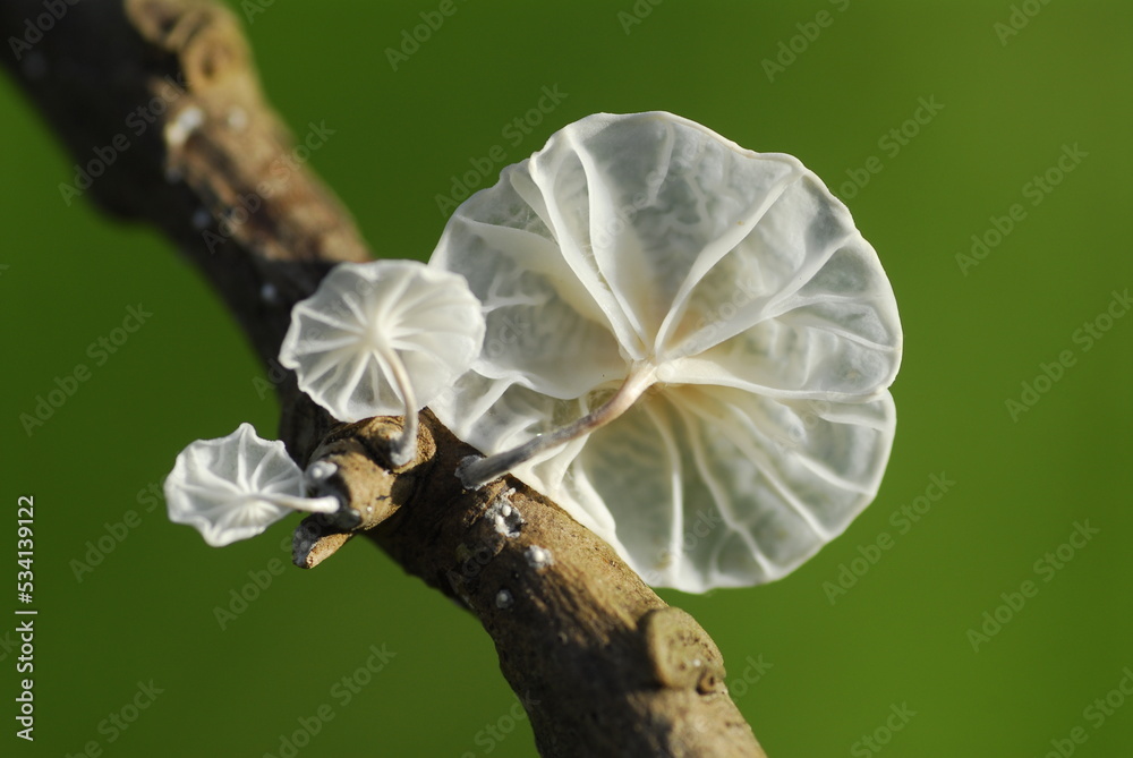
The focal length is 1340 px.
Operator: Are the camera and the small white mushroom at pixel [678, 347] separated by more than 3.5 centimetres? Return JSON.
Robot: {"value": true}
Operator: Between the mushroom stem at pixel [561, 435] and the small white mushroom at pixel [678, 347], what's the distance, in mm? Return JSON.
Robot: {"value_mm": 6}
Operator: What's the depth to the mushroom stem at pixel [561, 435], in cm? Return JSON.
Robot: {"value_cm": 4.5}
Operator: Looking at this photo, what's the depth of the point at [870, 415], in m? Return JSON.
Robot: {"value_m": 0.049}
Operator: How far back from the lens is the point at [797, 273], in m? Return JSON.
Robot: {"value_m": 0.047}
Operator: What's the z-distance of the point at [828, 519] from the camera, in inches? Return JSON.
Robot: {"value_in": 2.0}
